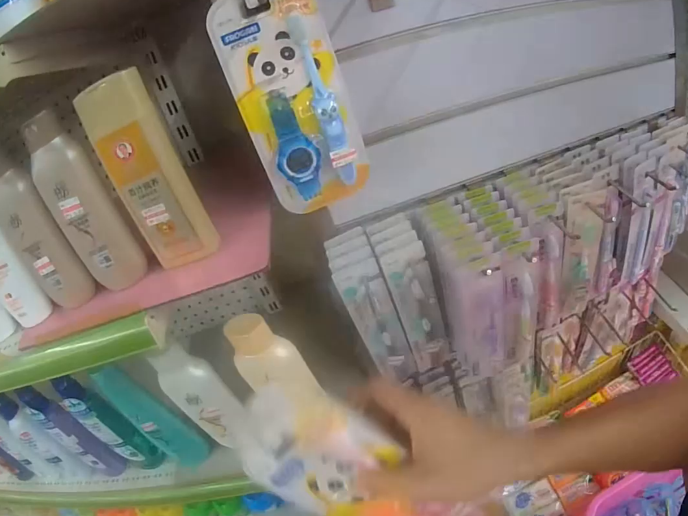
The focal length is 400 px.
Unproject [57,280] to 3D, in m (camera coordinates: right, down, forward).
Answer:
(-0.281, 0.028, 0.321)

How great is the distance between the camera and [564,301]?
0.546m

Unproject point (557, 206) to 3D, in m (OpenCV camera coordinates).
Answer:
(0.256, -0.058, 0.433)

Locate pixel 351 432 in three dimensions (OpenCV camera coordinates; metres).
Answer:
(0.005, 0.121, 0.261)

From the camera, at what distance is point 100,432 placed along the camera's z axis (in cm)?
48.1

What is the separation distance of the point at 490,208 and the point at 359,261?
169 mm

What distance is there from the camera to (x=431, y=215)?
483 mm

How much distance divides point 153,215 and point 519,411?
0.649 meters

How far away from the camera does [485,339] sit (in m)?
0.471

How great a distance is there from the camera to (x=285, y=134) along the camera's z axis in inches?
12.62

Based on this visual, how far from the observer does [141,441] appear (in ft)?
1.665

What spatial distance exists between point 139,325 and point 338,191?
0.698ft

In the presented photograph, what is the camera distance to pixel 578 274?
494mm

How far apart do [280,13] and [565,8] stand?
0.361m

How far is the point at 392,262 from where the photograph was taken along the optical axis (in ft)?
1.483

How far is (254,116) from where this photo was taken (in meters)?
0.313
